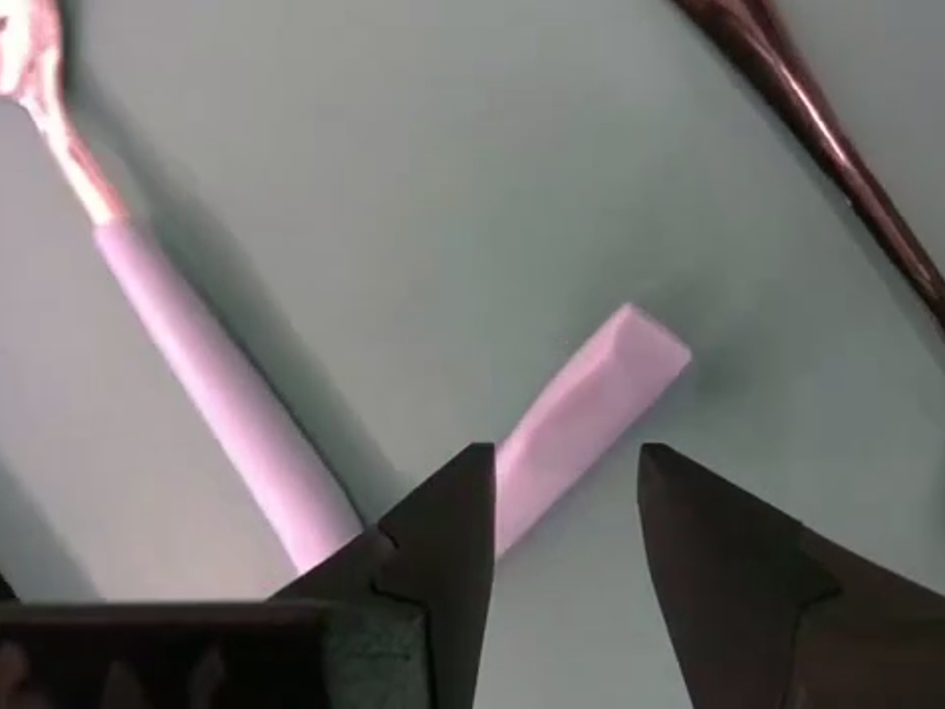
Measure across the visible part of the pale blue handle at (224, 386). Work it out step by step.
Actual size ≈ 1.3 cm
Endpoints: (195, 405), (252, 369)
Size in pixels = √((252 - 195)² + (405 - 369)²) = 67 px
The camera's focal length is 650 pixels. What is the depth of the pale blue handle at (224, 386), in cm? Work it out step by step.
Depth = focal length · actual size / size in pixels = 650 · 1.3 / 67 = 12.6 cm
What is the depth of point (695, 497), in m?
0.083
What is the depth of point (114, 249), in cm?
12.0
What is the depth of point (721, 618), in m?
0.074
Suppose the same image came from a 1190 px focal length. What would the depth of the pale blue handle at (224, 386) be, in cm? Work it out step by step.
Depth = focal length · actual size / size in pixels = 1190 · 1.3 / 67 = 23.1 cm
